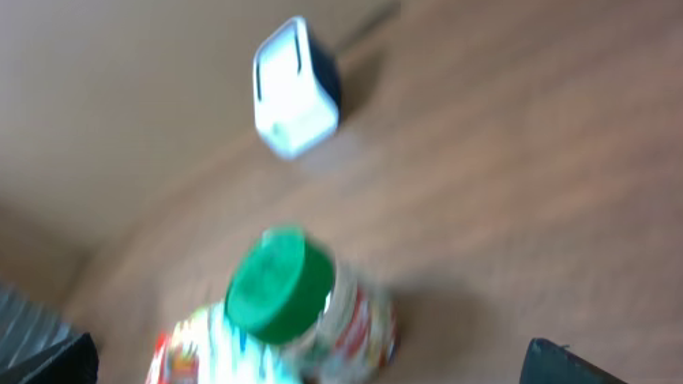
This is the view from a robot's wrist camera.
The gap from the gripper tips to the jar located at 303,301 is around 12 centimeters.
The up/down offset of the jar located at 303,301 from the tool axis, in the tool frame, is 7 centimeters down.
